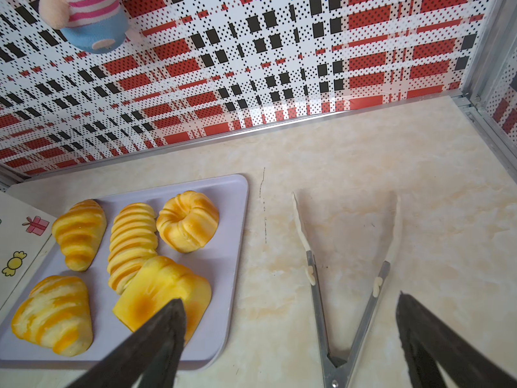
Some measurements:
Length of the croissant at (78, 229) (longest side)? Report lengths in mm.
I'd put the croissant at (78, 229) at 104 millimeters.
